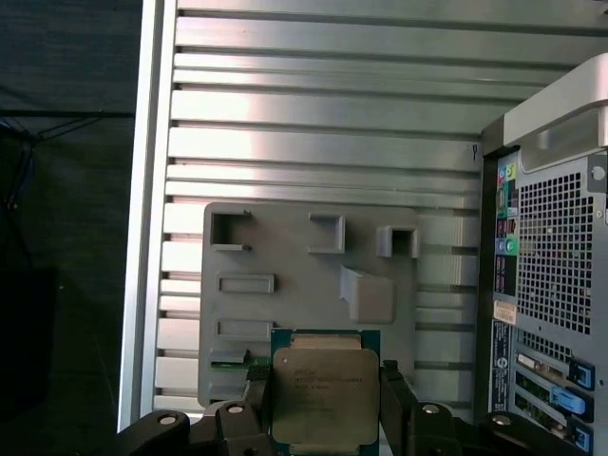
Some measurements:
Operator: depth of the spot at (433, 265)
[1] 195 mm
[2] 390 mm
Robot: 2
Operator: Which sits further from the lens, the spot at (97, 79) or the spot at (504, 320)?
[1] the spot at (97, 79)
[2] the spot at (504, 320)
Robot: 1
Operator: What's the difference between how far the spot at (386, 142) is and how far the spot at (319, 348) is from the camera?
[1] 54 mm
[2] 242 mm
[3] 115 mm
Robot: 2
Operator: Which one's further back, the spot at (530, 216) or the spot at (342, 356)?
[1] the spot at (342, 356)
[2] the spot at (530, 216)
Robot: 2
